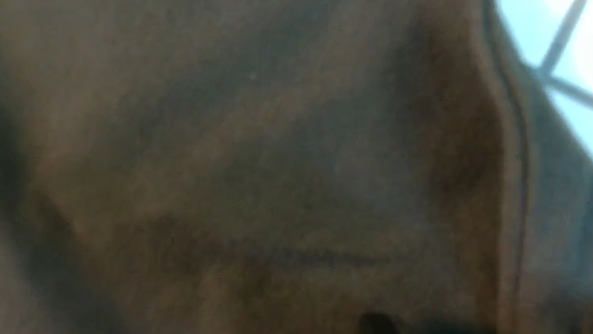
Input: Estimate, in the real 3D scene, the distance from the shirt at (129, 123) to the surface at (431, 141). Round it.
Output: 5 cm
Input: Depth estimate for the shirt at (129, 123), please. Round it.
Output: 12 cm
Input: What's the z-distance of the surface at (314, 81) from the camera? Round it.
Output: 13 cm
Input: What is the distance between the camera and the surface at (287, 116)? Round it.
Output: 13 cm
Input: how far apart the surface at (309, 84) and the surface at (195, 293)
Round it.
Output: 4 cm
